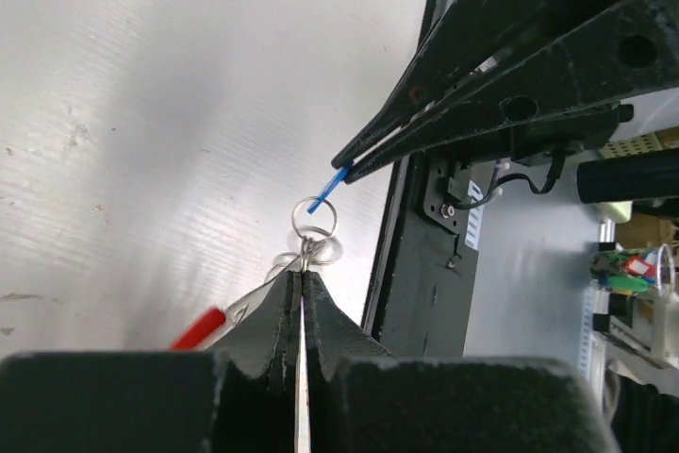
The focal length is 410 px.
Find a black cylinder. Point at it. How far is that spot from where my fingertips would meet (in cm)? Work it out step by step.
Where the fingertips would meet: pixel (303, 280), depth ≈ 14.9 cm
Black cylinder: pixel (655, 175), depth ≈ 58.7 cm
Forward = object depth - fingertip depth = 58.7 - 14.9 = 43.8 cm
Right of the fingertips ≈ 50.8 cm
Down from the fingertips ≈ -9.8 cm
Straight-line distance = √(forward² + right² + down²) = √(43.8² + 50.8² + (-9.8)²) = 67.8 cm
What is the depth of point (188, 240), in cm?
25.2
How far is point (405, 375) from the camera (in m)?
0.03
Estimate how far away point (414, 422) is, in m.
0.03
